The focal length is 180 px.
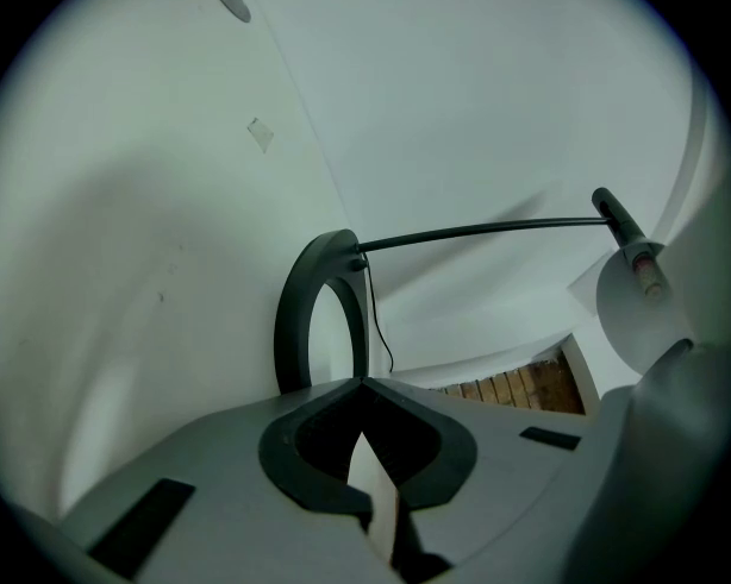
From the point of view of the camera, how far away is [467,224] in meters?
0.284

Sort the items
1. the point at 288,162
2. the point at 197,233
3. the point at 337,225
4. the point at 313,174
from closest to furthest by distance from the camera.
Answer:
the point at 197,233 → the point at 288,162 → the point at 313,174 → the point at 337,225

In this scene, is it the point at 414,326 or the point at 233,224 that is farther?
the point at 414,326

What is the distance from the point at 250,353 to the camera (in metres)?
0.062

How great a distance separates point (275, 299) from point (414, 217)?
0.261 meters

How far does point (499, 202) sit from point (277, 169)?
0.333 metres

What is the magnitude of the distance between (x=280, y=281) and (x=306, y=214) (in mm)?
69

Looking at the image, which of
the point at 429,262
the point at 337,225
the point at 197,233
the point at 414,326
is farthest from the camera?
the point at 414,326

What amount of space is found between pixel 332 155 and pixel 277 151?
0.436ft

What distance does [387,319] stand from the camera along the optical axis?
49.4 cm

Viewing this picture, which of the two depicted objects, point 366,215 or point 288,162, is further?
point 366,215

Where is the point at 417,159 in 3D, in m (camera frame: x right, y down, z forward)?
(0.072, -0.179, 0.207)

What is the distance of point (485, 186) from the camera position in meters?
0.231

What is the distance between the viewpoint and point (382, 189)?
24.0cm

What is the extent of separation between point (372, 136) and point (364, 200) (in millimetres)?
90

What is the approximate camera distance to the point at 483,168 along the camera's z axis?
0.209 metres

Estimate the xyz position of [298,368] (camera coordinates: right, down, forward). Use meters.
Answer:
(-0.030, 0.035, 0.074)

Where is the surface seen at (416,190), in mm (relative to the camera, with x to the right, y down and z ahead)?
(76, -150, 241)

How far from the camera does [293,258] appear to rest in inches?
4.12

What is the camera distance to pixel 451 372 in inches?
18.87

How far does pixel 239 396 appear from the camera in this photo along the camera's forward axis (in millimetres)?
53

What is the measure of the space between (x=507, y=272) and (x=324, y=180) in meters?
0.446

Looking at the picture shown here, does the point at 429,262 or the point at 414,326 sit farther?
the point at 414,326
